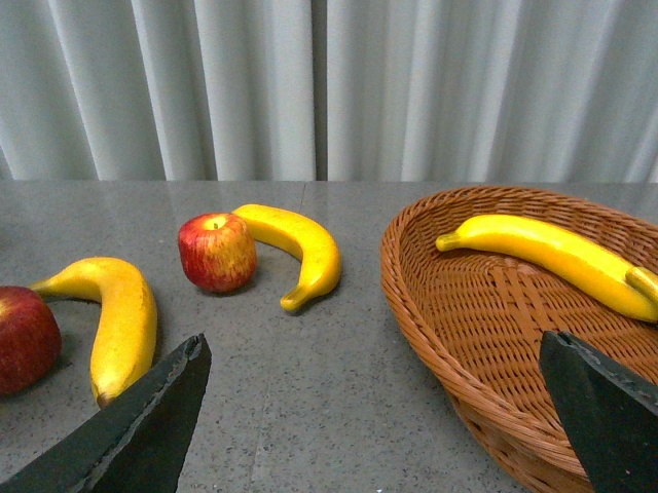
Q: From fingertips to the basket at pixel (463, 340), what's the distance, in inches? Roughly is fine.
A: 9 in
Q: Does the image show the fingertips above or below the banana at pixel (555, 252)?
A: below
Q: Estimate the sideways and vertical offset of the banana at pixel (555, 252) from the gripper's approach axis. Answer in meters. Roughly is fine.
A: 0.20 m to the right, then 0.12 m down
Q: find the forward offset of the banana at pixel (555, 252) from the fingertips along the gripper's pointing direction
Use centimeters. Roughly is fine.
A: 25 cm
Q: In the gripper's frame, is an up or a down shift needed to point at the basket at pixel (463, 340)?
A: down
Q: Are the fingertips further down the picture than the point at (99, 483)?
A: no
